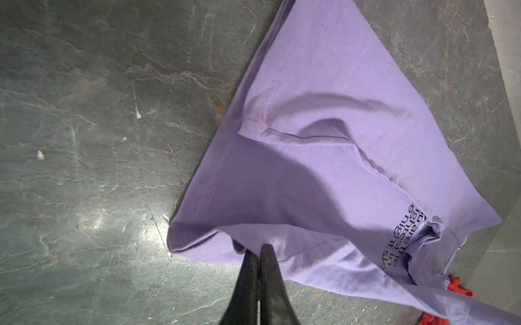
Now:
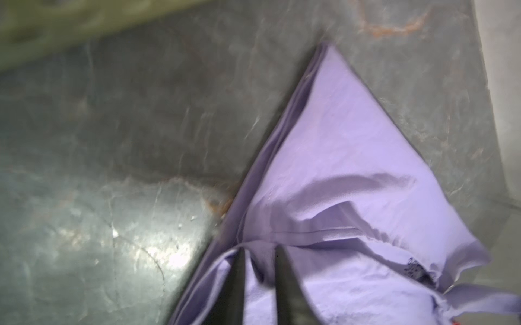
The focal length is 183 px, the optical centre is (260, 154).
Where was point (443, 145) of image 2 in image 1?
[442, 84]
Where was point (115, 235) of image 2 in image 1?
[138, 116]
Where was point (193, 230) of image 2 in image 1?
[201, 125]
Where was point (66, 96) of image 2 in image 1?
out of view
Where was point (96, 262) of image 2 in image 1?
[124, 138]
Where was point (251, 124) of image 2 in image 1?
[248, 30]
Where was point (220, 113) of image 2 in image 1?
[221, 15]
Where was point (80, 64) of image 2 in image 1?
out of view
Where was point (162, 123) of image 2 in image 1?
[173, 17]
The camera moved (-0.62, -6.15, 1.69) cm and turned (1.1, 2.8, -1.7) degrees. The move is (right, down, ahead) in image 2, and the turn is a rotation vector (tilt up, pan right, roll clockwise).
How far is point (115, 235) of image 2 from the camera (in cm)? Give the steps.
Match in image 1: (138, 116)
Lens distortion: small
Corrected for the turn = (138, 116) rotated by (-1.1, -2.8, 1.7) degrees = (126, 115)
Shift in y = 115 - 235 = -120 px
Pixels from centre = 115 - 154 = -39 px
Depth = (focal length * move down - pixels from centre * move ahead) / shift = (183 * (-6.15) - (-39) * 1.69) / (-120) = (-1125.45 - (-65.91)) / (-120) = -1059.54 / (-120) = 8.8 cm
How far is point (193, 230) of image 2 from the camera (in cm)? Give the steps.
Match in image 1: (201, 125)
Lens distortion: small
Corrected for the turn = (201, 125) rotated by (-1.1, -2.8, 1.7) degrees = (192, 126)
Shift in y = 126 - 230 = -104 px
Pixels from centre = 126 - 154 = -28 px
Depth = (focal length * move down - pixels from centre * move ahead) / shift = (183 * (-6.15) - (-28) * 1.69) / (-104) = (-1125.45 - (-47.32)) / (-104) = -1078.13 / (-104) = 10.4 cm
